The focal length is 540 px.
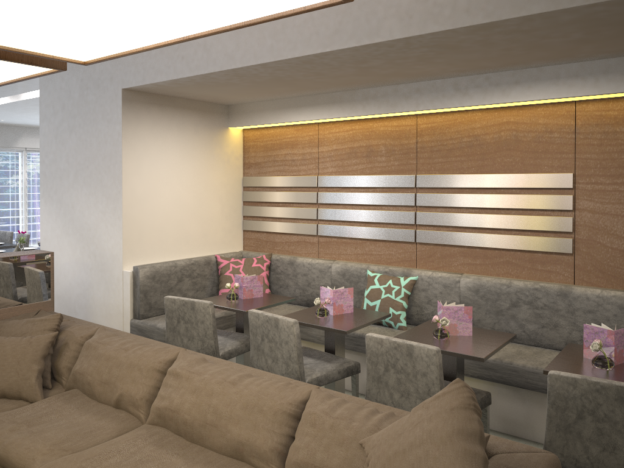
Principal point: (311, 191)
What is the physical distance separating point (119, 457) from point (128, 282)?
2.04m

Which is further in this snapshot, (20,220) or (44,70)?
(20,220)

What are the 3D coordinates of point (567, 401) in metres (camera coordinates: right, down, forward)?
(0.95, 0.78, 2.00)

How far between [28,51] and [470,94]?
8.73ft

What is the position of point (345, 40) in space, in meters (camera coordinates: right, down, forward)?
(0.17, -0.79, 2.82)

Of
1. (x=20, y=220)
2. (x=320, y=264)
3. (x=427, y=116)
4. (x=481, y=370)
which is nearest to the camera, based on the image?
(x=481, y=370)

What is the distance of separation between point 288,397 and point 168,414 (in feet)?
1.91

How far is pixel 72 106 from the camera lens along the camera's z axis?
4458 millimetres

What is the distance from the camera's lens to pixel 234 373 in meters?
2.31

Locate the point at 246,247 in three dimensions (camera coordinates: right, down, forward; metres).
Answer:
(-0.61, 0.52, 5.05)

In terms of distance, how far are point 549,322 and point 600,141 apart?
114cm

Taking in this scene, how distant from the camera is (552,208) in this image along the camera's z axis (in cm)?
341

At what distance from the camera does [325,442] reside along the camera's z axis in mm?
1858

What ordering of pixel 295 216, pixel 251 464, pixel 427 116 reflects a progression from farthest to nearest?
pixel 295 216 → pixel 427 116 → pixel 251 464

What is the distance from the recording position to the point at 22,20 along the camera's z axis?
144 centimetres

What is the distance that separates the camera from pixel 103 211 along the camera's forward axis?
4195 mm

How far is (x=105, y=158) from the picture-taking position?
4175mm

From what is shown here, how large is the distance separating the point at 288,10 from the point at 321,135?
10.4ft

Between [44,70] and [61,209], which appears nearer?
[44,70]

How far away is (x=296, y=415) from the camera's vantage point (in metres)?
2.04

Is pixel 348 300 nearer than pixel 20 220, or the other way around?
pixel 348 300

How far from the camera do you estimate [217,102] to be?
469cm

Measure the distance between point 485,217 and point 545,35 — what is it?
1434mm
